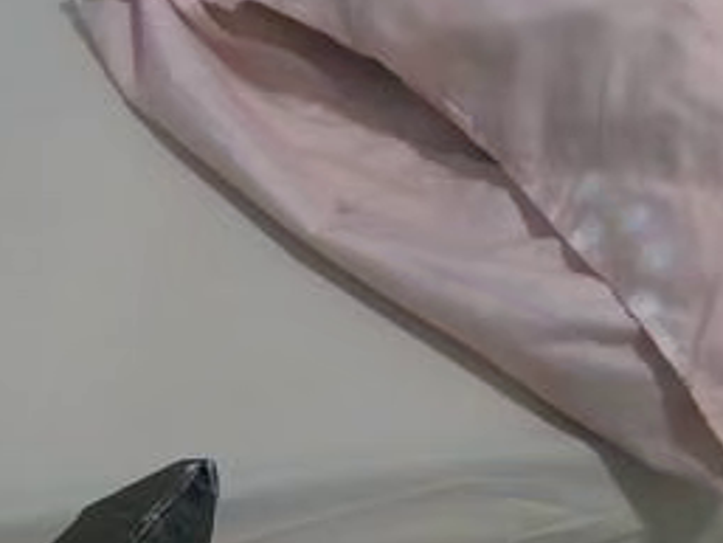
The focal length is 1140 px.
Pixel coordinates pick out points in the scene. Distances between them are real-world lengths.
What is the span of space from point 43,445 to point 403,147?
20.8 centimetres

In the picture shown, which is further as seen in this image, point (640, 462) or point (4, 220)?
point (4, 220)

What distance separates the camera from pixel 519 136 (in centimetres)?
47.7

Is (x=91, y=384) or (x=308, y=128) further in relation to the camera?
(x=308, y=128)

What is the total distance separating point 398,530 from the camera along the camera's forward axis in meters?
0.434

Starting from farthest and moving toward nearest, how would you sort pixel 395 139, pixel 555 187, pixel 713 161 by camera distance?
pixel 395 139 → pixel 555 187 → pixel 713 161

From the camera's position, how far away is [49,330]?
0.465 meters

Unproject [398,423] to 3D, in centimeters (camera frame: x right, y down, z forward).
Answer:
(1.8, 6.1, 44.4)

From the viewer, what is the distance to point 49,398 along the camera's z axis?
0.445 metres

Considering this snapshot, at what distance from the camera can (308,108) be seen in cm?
53.9

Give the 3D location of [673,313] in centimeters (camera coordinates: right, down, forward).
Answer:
(12.2, 1.6, 41.4)

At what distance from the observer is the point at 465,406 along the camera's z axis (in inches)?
17.67

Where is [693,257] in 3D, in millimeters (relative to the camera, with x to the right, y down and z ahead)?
(130, -6, 416)

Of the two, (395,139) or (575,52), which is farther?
(395,139)

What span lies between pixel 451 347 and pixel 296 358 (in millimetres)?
65

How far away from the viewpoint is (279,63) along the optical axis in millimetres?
551

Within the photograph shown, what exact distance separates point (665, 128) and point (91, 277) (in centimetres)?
24.6

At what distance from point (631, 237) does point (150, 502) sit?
35.8cm

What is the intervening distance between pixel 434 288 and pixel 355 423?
0.066 meters

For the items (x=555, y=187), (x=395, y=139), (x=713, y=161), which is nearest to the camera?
(x=713, y=161)

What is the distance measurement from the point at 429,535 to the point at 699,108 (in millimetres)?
200

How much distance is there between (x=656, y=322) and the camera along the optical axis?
0.416 m

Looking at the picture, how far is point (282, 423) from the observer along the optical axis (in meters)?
0.442
